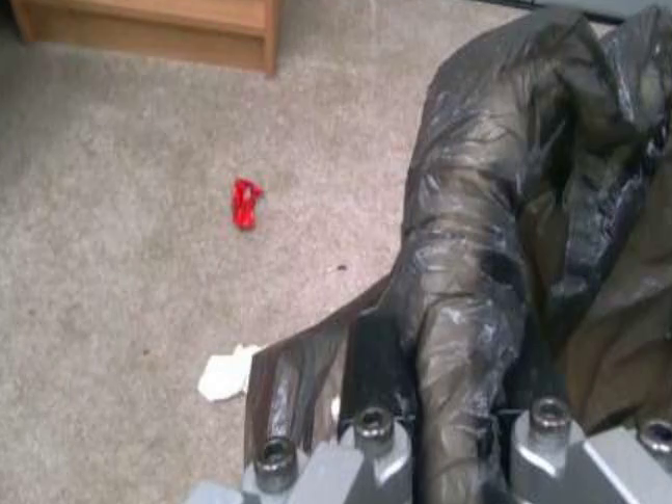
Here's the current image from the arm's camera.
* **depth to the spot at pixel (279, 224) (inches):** 30
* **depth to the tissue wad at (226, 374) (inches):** 24
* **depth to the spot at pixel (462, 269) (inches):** 5
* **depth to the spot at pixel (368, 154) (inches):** 34
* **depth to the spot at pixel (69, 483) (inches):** 22
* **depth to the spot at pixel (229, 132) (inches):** 34
